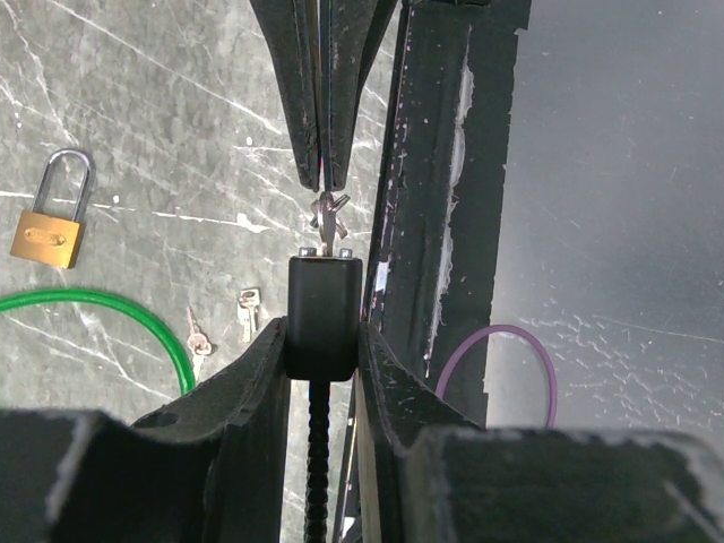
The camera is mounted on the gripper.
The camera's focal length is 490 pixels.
Input: Depth estimate for the surface at 437,352, please.
(A) 48.3 centimetres (B) 91.0 centimetres
Output: A
Input: distance from camera to the surface at 548,72?
(A) 51.2 centimetres (B) 31.7 centimetres
Output: A
Input: Need depth of the surface at 689,404 from the camera.
(A) 177.1 centimetres (B) 50.1 centimetres (C) 76.3 centimetres (D) 116.3 centimetres
Output: B
Input: What is the Euclidean distance between the surface at 638,66 and the surface at 689,404?
(A) 22.5 centimetres (B) 35.6 centimetres
Output: B
Input: Measure how far the surface at 48,98 and the surface at 437,352 are from each other.
(A) 91.8 centimetres (B) 46.2 centimetres
Output: B
